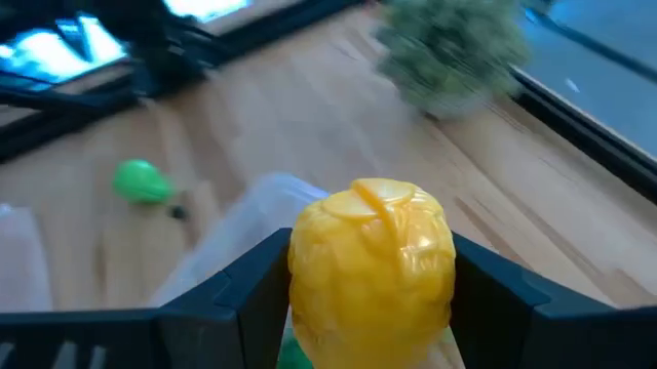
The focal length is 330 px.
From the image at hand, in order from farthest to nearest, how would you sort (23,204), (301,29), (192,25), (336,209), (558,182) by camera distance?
(301,29), (192,25), (23,204), (558,182), (336,209)

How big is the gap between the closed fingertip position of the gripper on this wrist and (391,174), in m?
0.258

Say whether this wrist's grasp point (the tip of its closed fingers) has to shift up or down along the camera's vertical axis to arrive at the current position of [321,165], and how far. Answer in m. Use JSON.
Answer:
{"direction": "up", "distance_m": 0.043}

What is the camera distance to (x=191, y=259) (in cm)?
34.3

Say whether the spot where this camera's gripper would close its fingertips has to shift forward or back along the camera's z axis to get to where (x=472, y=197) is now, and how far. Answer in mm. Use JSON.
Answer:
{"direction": "forward", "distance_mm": 219}

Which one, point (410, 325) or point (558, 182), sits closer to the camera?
point (410, 325)

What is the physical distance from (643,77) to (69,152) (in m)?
2.182

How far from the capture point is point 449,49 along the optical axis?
30.1 cm

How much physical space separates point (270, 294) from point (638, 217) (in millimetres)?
351

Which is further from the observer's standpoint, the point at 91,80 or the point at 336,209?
the point at 91,80

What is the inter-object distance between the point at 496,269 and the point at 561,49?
2194 mm

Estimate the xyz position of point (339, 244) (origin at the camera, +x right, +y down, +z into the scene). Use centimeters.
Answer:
(0.1, 1.4, 8.1)

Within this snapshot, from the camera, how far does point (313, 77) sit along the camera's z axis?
48.5cm

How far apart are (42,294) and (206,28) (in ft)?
1.563

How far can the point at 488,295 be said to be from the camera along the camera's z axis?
7.3 cm

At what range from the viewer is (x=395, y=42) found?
31.6 centimetres

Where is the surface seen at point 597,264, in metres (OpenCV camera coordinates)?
(0.218, 0.065, 0.272)

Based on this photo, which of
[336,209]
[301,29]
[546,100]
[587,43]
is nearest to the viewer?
[336,209]

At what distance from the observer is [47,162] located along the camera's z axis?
0.481m

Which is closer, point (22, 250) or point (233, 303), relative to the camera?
point (233, 303)

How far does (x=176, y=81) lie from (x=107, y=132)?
0.128 metres

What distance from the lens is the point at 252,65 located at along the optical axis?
1.743 feet

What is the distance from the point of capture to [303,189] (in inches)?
14.54

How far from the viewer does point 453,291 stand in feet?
0.287

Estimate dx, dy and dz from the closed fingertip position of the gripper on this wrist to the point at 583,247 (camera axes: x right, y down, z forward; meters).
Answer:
(0.203, 0.034, 0.173)

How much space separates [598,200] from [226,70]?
0.519m

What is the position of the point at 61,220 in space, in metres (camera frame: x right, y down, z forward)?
(-0.338, 0.043, 0.408)
